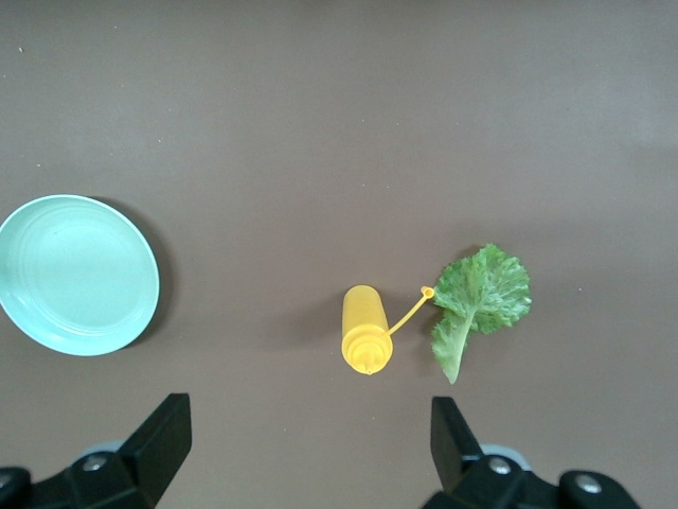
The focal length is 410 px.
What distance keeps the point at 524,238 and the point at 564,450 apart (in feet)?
1.02

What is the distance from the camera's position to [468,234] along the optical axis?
50.2 cm

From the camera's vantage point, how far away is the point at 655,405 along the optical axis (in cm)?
55.1

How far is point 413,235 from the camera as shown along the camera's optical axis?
1.647ft

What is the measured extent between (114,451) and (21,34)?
1.782 ft

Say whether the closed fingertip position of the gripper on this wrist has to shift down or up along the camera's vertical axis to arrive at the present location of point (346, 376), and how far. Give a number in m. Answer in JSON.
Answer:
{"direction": "down", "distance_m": 0.100}

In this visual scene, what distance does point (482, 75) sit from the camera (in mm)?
463

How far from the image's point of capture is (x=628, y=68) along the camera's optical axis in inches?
18.18

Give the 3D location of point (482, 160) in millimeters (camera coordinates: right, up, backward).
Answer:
(166, 113, -483)

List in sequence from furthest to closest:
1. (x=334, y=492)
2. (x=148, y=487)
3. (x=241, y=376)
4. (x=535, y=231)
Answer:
(x=334, y=492) → (x=241, y=376) → (x=535, y=231) → (x=148, y=487)

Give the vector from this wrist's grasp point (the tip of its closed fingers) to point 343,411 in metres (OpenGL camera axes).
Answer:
(0.014, -0.150, -0.388)

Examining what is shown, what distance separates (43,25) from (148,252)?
0.27m

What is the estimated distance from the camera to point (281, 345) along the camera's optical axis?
0.53 metres

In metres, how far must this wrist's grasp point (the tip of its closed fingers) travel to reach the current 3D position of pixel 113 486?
0.08

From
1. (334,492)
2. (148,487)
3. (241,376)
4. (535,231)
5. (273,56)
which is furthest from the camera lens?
(334,492)

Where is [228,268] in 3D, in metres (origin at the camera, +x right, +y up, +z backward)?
(-0.141, -0.016, -0.510)

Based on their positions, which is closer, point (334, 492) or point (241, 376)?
point (241, 376)

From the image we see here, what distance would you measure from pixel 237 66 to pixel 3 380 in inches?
20.12

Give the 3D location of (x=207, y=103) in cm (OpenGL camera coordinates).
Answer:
(-15.5, 17.6, -46.9)

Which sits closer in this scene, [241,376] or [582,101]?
[582,101]

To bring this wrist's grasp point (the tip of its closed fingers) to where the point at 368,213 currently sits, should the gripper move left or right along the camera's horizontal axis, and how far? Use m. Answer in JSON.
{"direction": "right", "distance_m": 0.043}

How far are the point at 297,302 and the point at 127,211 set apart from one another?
23.4 cm

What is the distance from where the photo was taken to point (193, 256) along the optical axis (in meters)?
0.51

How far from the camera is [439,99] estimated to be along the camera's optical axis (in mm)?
468

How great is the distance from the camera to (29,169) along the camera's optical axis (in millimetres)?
484

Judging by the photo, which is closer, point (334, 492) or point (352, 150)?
point (352, 150)

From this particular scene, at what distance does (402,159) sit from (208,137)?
0.23 meters
